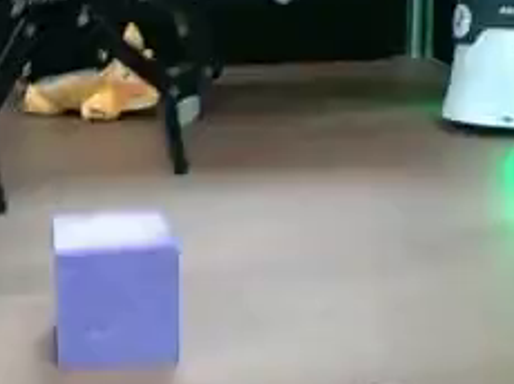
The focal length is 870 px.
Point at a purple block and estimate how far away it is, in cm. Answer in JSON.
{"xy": [115, 286], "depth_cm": 41.5}
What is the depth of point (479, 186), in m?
0.727
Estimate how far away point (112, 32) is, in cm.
51.2
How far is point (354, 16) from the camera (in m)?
1.613
